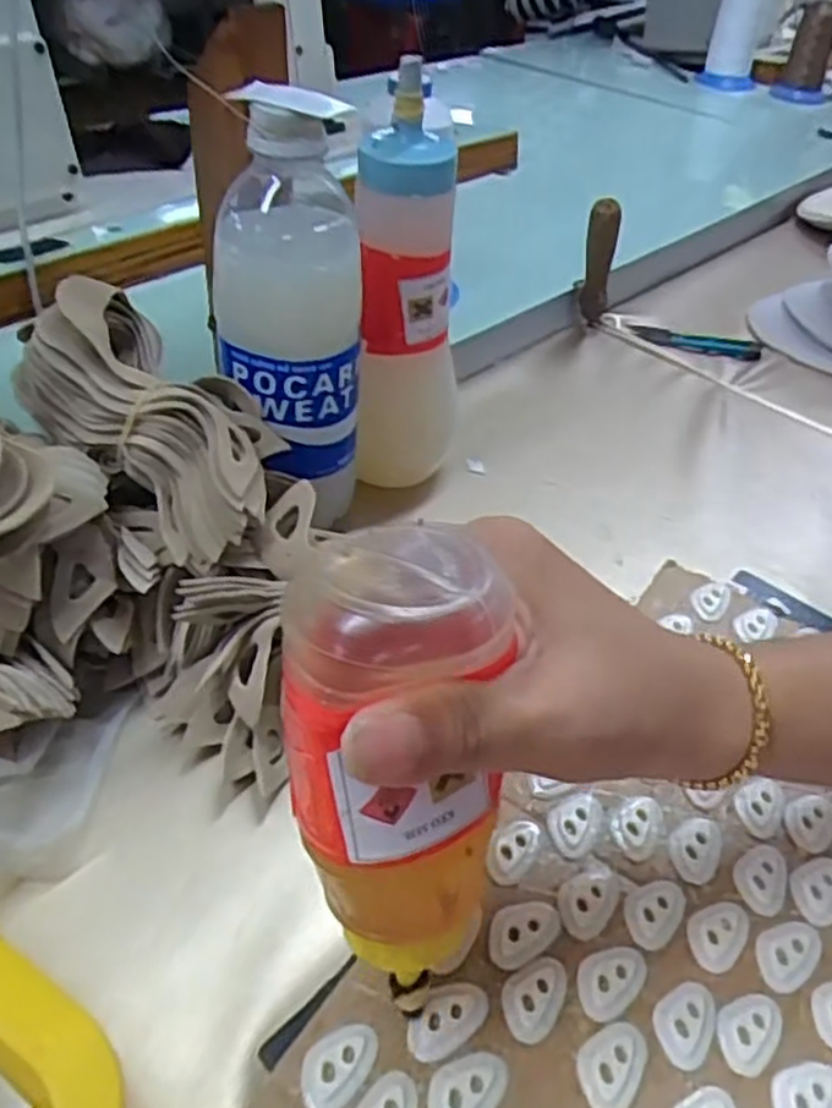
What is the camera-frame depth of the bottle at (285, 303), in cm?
40.3
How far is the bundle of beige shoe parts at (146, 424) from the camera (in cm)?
37.2
